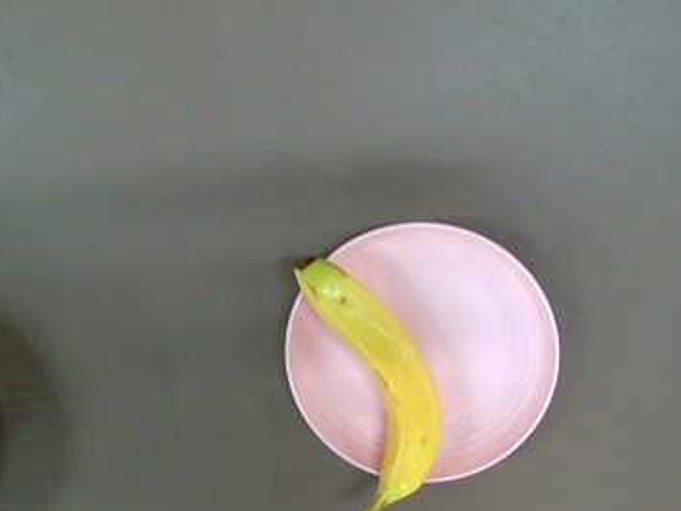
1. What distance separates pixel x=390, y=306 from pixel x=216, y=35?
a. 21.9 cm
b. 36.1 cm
a. 21.9 cm
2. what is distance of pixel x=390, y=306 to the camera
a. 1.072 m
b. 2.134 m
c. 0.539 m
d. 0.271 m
c. 0.539 m
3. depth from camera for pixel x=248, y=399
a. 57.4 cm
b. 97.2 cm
a. 57.4 cm
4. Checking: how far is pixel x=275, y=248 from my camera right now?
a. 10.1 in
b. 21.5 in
b. 21.5 in
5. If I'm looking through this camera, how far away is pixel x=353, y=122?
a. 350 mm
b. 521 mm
b. 521 mm
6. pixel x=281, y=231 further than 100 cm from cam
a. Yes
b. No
b. No
